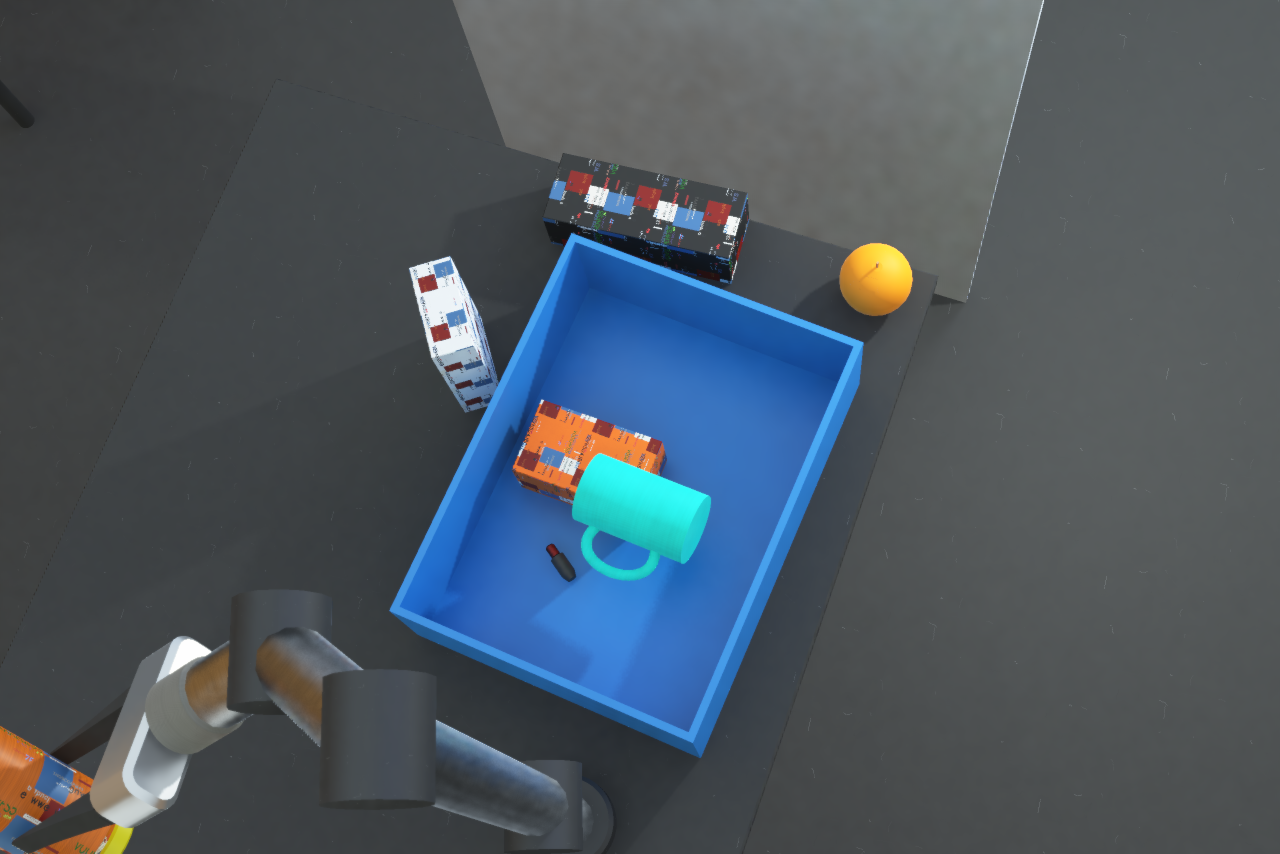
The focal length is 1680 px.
For this image, determine the depth of the plug at column 561, row 563. Use m. Tell me briefly.
Somewhere near 1.62 m.

How far away does the spot at pixel column 933, row 311 sit from the point where this was shot in m? Tell me briefly.
Close to 2.63 m.

how far away is the box at column 649, row 216 from the camera in this shot
Use m. Tell me briefly.
Close to 1.67 m.

How far off is the mug at column 638, row 514 from whoever took this picture in m? Tell me briefly.
Approximately 1.51 m.

Which sits closer to the camera, the spot at pixel column 1110, row 719 or the spot at pixel column 416, row 98, in this frame? Tell me briefly.
The spot at pixel column 1110, row 719.

Roughly how far is the mug at column 638, row 514 from the spot at pixel column 416, row 98 in the actual scene in m? Tell me briefly.
They're about 1.51 m apart.

what is distance of the spot at pixel column 584, row 623 to the camera
Use m. Tell me briefly.
Its depth is about 1.62 m.

